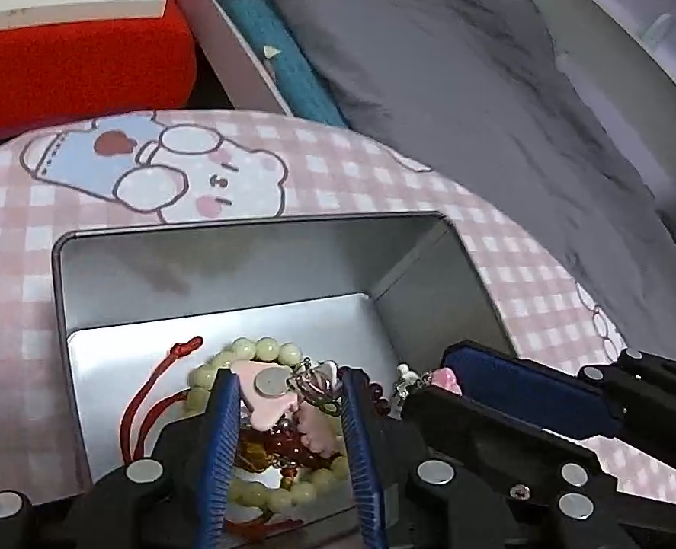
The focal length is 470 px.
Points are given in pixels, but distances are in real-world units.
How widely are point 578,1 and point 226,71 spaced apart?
1299 millimetres

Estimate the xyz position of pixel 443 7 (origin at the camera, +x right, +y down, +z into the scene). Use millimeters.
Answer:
(295, -702, 1086)

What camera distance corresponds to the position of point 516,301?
0.936 ft

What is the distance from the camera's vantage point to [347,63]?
2.586 feet

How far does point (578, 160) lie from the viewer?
96.4 centimetres

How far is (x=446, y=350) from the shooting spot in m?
0.142

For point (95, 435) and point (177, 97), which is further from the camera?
point (177, 97)

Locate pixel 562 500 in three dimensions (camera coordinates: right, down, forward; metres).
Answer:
(0.040, 0.040, 0.070)

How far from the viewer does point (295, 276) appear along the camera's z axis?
0.181 metres

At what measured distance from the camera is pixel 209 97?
1110mm

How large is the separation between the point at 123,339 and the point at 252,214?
0.089 m

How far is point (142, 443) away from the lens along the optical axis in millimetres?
148

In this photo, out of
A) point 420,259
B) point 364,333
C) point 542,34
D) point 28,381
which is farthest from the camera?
point 542,34

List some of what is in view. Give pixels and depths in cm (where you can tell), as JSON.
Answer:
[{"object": "grey duvet", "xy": [456, 56], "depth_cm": 96.1}, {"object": "open silver tin", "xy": [212, 285], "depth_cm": 16.4}, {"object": "red cord", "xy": [142, 387]}, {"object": "pink charm", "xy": [270, 406], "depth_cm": 12.7}]

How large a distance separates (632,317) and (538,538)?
0.845 metres

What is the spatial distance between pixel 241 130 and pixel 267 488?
0.606 ft

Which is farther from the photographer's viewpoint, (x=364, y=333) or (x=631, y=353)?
(x=364, y=333)

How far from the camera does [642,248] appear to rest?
0.887 meters
